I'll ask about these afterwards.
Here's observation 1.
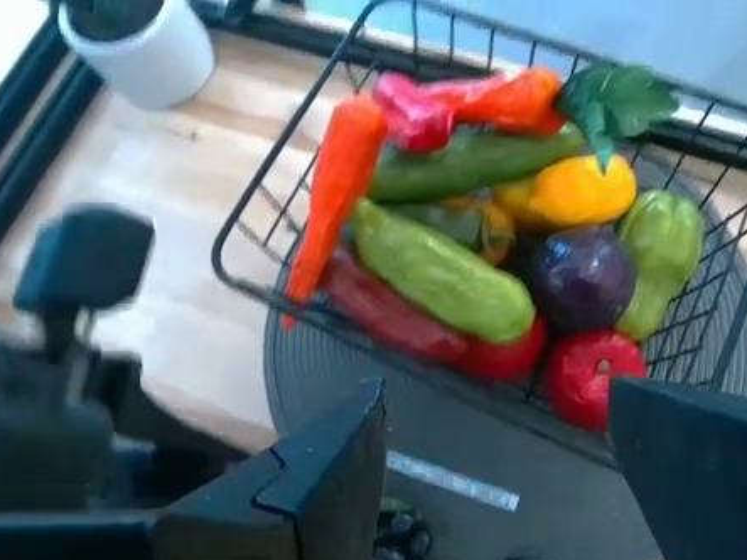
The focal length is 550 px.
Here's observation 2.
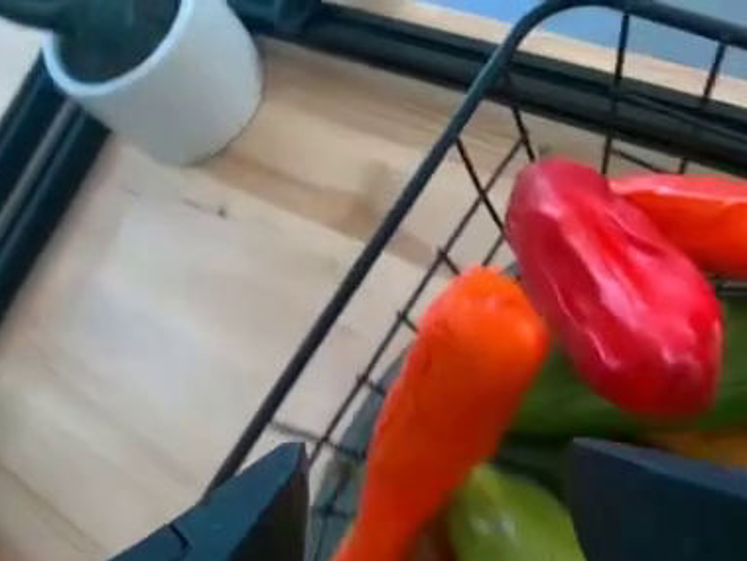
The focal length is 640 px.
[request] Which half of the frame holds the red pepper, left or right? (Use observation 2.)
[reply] Right.
